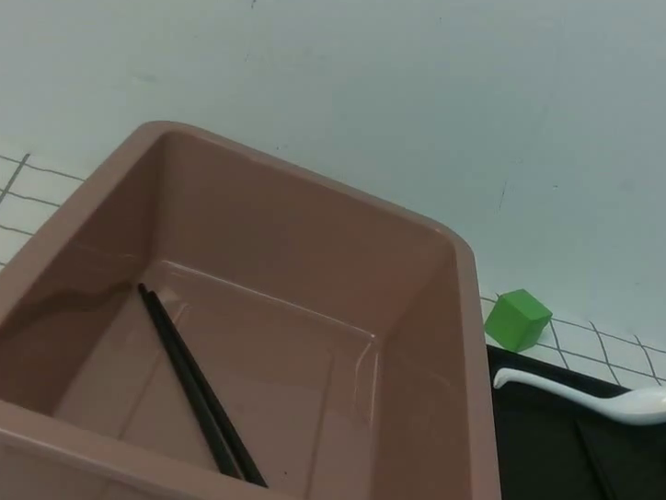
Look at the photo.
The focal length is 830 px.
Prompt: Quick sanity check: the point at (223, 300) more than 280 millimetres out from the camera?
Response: Yes.

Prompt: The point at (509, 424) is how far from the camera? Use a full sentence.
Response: The distance from the camera to the point at (509, 424) is 55.1 centimetres.

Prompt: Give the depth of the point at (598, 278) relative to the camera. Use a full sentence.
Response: The distance between the lens and the point at (598, 278) is 71.9 centimetres.

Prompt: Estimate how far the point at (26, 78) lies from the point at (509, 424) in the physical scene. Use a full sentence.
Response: The point at (509, 424) and the point at (26, 78) sit about 41.5 centimetres from each other.

